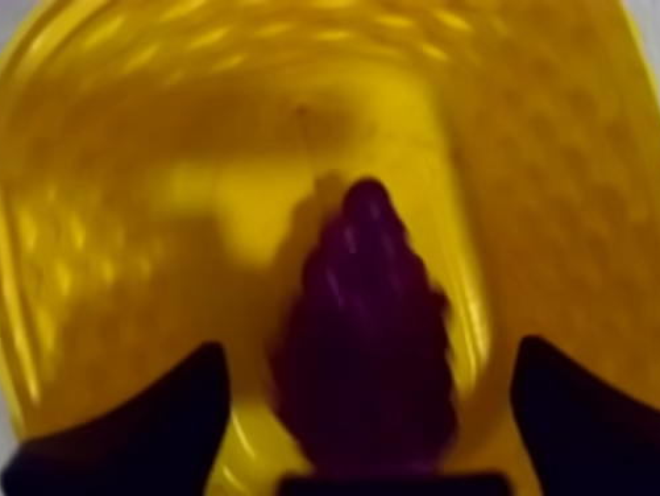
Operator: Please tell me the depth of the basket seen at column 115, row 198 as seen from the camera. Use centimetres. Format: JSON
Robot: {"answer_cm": 18.9}
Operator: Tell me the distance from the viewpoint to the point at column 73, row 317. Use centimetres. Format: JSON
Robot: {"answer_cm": 15.2}
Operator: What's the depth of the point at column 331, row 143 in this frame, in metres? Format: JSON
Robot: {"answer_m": 0.225}
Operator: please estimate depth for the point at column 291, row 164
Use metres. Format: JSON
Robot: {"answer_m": 0.225}
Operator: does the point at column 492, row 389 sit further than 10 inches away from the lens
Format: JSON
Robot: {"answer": false}
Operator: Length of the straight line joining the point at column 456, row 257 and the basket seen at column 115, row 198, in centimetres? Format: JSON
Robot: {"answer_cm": 14.7}
